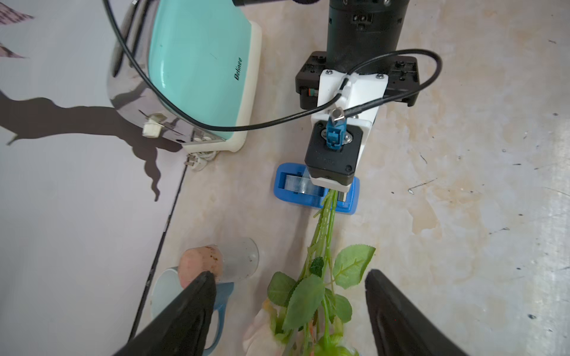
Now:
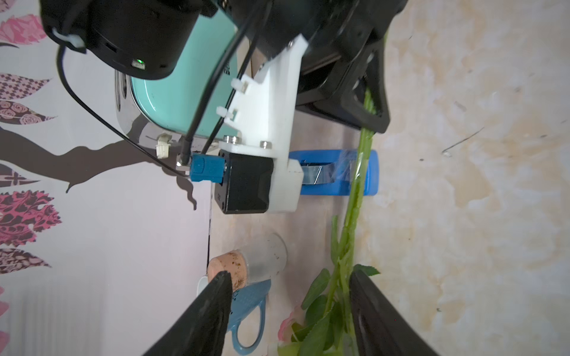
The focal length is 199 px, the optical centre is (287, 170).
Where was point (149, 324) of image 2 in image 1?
[61, 327]
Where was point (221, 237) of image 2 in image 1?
[181, 234]
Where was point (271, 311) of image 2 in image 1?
[230, 317]
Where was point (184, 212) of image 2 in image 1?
[143, 200]
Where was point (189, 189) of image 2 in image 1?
[155, 178]
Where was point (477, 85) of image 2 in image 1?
[436, 147]
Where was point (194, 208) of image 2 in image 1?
[155, 199]
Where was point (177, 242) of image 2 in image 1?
[126, 232]
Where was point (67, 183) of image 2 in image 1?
[12, 134]
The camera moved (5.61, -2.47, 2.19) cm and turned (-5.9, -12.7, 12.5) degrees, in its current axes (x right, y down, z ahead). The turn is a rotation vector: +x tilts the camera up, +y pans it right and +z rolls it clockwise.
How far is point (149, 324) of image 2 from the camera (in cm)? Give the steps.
Match in image 1: (61, 327)
Lens distortion: small, but non-square pixels can throw off triangulation
Estimated depth ≈ 46.8 cm
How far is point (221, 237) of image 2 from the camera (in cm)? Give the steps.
Match in image 1: (181, 234)
Lens distortion: small
Without the rotation = (181, 234) rotated by (5.9, 12.7, -12.5) degrees = (246, 223)
Disparity in x = 246 − 221 = 25 px
Pixels from centre = 246 − 287 = -41 px
Depth = (focal length × move right − pixels from centre × move ahead) / disparity = (199 × 5.61 − (-41) × 2.19) / 25 = (1116.39 − (-89.79)) / 25 = 1206.18 / 25 = 48.2 cm
